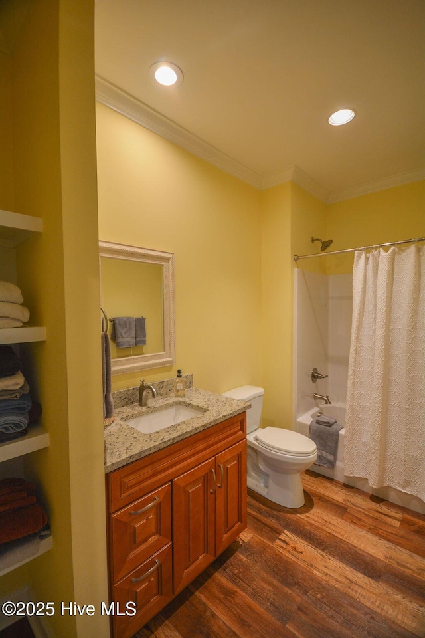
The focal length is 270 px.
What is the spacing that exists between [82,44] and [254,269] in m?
1.90

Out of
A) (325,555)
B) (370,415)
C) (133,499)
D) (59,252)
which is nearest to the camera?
(59,252)

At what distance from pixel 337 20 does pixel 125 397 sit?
206 cm

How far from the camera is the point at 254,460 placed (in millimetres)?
2166

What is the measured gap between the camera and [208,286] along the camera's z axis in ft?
6.86

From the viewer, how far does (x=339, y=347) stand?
293 cm

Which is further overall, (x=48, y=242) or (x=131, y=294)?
(x=131, y=294)

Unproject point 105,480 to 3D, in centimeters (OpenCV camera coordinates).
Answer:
(-39, 59, 99)

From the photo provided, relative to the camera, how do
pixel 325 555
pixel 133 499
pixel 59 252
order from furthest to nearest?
pixel 325 555 > pixel 133 499 > pixel 59 252

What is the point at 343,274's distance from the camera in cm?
290

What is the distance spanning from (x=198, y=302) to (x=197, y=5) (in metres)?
1.47

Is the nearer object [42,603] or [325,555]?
[42,603]

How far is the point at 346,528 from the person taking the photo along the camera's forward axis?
1.79 meters

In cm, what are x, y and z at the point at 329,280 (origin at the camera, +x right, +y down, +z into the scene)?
(130, -42, 299)

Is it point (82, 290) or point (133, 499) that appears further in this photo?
point (133, 499)

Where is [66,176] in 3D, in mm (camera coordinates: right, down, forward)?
(-461, -449, 852)

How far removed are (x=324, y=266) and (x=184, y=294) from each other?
1831 millimetres

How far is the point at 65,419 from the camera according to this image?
2.92 ft

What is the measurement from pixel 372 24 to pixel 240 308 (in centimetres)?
176

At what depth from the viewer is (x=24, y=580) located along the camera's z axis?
126 centimetres

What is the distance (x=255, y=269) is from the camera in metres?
2.56

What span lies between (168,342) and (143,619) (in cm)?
128

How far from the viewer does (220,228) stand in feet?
7.18
